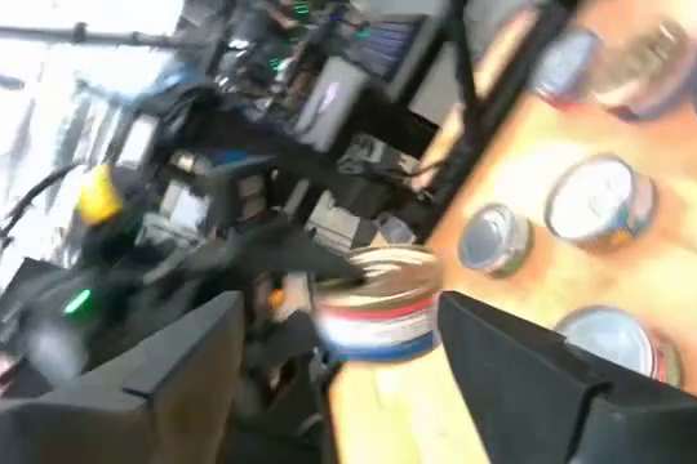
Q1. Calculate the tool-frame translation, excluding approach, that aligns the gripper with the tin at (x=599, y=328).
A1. 21.1 cm to the right and 12.1 cm down to line up with the tin at (x=599, y=328).

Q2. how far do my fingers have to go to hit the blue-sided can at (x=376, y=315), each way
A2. 2.5 cm to the right, 6.3 cm down and 10.3 cm forward to get there.

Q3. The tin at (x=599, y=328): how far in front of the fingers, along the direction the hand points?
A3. Looks like 18.1 cm.

